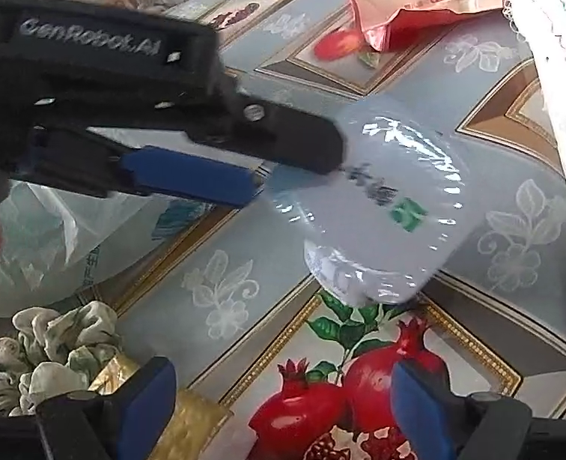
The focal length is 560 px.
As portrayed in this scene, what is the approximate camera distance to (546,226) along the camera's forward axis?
0.216m

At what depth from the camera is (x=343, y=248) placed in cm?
18.7

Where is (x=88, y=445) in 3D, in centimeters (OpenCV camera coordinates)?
(-2.8, 3.0, 7.2)

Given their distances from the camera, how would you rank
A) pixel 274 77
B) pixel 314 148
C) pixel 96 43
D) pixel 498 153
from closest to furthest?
1. pixel 96 43
2. pixel 314 148
3. pixel 498 153
4. pixel 274 77

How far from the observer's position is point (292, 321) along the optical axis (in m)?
0.246

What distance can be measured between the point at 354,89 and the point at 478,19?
0.100m

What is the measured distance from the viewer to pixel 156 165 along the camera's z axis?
0.219 metres

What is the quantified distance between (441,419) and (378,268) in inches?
4.02

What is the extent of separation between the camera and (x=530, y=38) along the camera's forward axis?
259 millimetres

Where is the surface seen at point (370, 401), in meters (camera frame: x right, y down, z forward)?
(0.032, 0.062, 0.195)

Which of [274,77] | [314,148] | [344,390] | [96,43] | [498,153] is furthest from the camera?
[274,77]

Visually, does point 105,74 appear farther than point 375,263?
No

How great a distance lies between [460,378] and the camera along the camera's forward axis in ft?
0.617

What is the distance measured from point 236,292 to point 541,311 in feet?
0.468

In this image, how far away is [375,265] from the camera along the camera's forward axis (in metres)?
0.187

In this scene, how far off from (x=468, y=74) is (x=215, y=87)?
21.6 cm

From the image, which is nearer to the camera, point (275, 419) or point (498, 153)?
point (275, 419)

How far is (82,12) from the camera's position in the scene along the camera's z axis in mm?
126

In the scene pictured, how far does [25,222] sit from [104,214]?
4.5 cm

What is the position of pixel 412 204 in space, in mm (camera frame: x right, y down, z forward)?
(44, -9, 189)

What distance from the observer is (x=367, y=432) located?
19.1 centimetres

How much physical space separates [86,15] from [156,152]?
0.316 feet

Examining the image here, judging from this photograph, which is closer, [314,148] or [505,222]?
[314,148]
